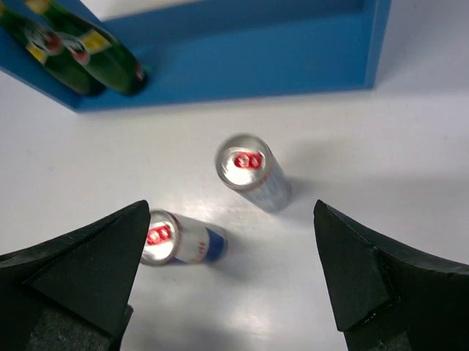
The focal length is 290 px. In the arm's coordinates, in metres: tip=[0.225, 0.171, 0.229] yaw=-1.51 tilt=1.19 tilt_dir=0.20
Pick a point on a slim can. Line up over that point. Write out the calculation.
Slim can: pixel (178, 239)
Where the gripper would land: (298, 239)
Offset right in the image ≈ -0.086 m
Offset up in the image ≈ -0.008 m
Image right, in the arm's axes = (cos(yaw), sin(yaw)) = (cos(-1.51), sin(-1.51)) = (0.061, -0.998)
Image up, in the arm's axes = (-sin(yaw), cos(yaw)) = (0.998, 0.061)
Move = offset right · image right + offset up · image up = -0.086 · (0.061, -0.998) + (-0.008) · (0.998, 0.061) = (-0.013, 0.085) m
Goal = tip + move = (0.225, 0.171) + (-0.013, 0.085) = (0.212, 0.256) m
Length of the move = √((-0.013)² + 0.085²) = 0.086 m
Already lined up (within 0.02 m)? 0.086 ≥ 0.02, so no
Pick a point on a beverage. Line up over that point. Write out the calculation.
Beverage: pixel (95, 49)
Where the gripper would land: (298, 239)
Offset right in the image ≈ -0.241 m
Offset up in the image ≈ 0.249 m
Image right, in the arm's axes = (cos(yaw), sin(yaw)) = (cos(-1.51), sin(-1.51)) = (0.061, -0.998)
Image up, in the arm's axes = (-sin(yaw), cos(yaw)) = (0.998, 0.061)
Move = offset right · image right + offset up · image up = -0.241 · (0.061, -0.998) + 0.249 · (0.998, 0.061) = (0.234, 0.256) m
Goal = tip + move = (0.225, 0.171) + (0.234, 0.256) = (0.459, 0.427) m
Length of the move = √(0.234² + 0.256²) = 0.347 m
Already lined up (within 0.02 m)? 0.347 ≥ 0.02, so no
